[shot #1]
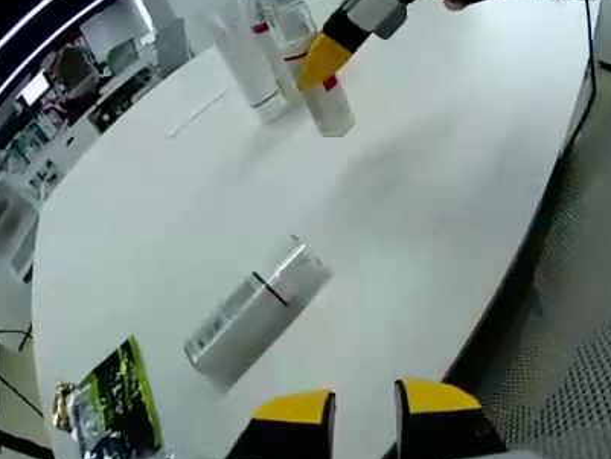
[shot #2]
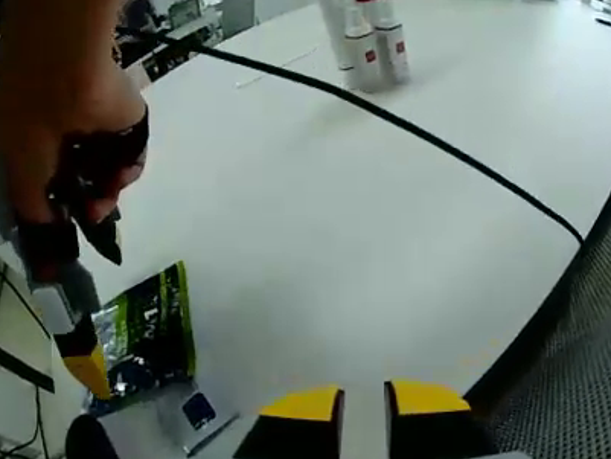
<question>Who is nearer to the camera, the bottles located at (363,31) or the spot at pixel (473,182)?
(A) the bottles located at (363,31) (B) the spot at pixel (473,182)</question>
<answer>(B) the spot at pixel (473,182)</answer>
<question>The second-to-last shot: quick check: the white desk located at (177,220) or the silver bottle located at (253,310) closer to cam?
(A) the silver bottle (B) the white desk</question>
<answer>(A) the silver bottle</answer>
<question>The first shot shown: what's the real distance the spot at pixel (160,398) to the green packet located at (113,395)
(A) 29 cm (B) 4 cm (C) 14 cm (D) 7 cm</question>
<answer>(D) 7 cm</answer>
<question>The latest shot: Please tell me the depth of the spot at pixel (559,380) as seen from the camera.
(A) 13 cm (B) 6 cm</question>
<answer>(A) 13 cm</answer>
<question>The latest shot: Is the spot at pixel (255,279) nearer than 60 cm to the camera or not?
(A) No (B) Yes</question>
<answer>(B) Yes</answer>
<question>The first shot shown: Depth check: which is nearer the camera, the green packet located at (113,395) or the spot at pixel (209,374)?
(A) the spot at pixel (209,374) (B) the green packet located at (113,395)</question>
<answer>(A) the spot at pixel (209,374)</answer>
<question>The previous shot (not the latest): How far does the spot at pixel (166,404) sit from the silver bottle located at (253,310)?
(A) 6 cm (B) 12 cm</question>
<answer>(B) 12 cm</answer>
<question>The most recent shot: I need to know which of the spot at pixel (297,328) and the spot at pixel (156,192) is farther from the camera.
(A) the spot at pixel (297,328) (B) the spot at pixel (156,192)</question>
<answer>(B) the spot at pixel (156,192)</answer>
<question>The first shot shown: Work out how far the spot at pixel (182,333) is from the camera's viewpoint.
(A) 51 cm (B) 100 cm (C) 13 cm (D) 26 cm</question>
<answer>(D) 26 cm</answer>
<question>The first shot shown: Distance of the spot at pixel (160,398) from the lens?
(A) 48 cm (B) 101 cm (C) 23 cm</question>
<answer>(C) 23 cm</answer>
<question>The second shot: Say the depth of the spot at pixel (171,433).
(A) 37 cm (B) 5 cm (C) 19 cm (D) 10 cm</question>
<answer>(C) 19 cm</answer>
